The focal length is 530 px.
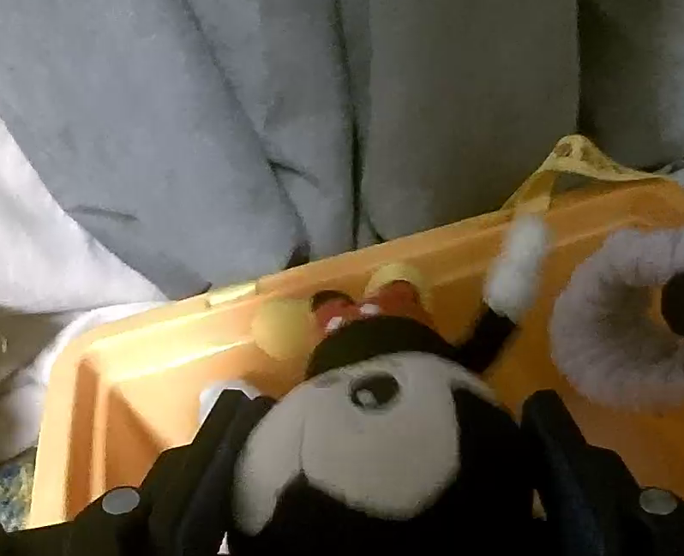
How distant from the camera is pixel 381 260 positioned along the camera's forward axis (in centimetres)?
21.3

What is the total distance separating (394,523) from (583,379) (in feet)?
0.348

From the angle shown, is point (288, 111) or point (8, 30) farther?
point (288, 111)

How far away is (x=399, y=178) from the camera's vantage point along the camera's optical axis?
0.263 metres

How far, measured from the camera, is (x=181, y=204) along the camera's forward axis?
0.822ft

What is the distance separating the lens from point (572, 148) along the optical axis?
20.9 centimetres

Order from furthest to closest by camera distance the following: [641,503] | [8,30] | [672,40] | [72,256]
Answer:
1. [72,256]
2. [672,40]
3. [8,30]
4. [641,503]

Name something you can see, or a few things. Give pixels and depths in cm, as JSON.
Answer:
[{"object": "black-and-white mouse plush", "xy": [383, 452], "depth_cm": 8.9}]

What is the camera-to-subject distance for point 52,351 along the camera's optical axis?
338mm

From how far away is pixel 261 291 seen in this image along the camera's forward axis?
0.206 m

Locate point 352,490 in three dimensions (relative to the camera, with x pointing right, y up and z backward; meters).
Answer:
(0.001, -0.036, -0.085)

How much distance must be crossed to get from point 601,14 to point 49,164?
13.68 inches

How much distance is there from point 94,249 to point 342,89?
0.643ft

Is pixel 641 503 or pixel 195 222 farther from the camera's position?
pixel 195 222

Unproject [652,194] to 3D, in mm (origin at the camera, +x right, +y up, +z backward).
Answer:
(150, 41, -223)

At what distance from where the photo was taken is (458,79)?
225 mm

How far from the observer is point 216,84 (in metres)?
0.221

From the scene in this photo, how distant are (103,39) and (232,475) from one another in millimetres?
181
